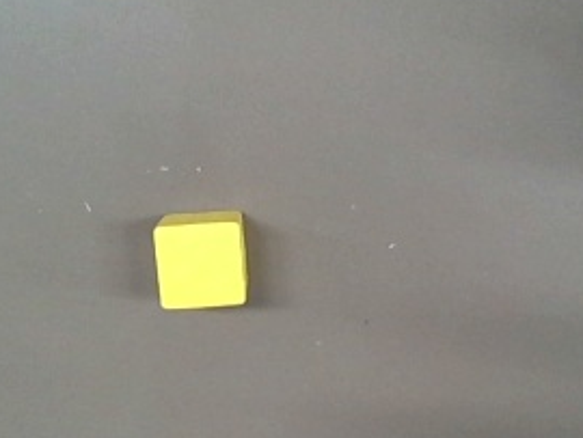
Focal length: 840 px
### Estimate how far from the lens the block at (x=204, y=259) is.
approx. 48 centimeters

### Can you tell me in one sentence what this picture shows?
A single yellow block with slightly rounded corners sits on a plain grey surface dotted with a few small white specks.

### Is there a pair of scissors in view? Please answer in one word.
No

